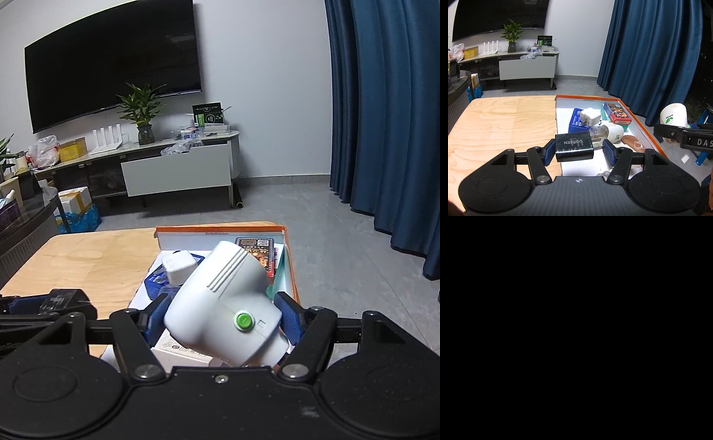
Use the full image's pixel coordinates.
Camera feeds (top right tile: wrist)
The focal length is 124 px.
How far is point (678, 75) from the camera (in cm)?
77.3
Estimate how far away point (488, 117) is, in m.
0.315
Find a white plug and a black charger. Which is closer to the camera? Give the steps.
White plug: at (590, 116), depth ≈ 29.1 cm
Black charger: at (573, 146), depth ≈ 13.9 cm
Depths: 13.9 < 29.1
Answer: black charger
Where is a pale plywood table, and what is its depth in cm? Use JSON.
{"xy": [498, 119], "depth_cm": 31.5}
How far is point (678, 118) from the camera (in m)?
0.141
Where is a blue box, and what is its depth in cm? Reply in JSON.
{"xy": [576, 122], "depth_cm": 31.0}
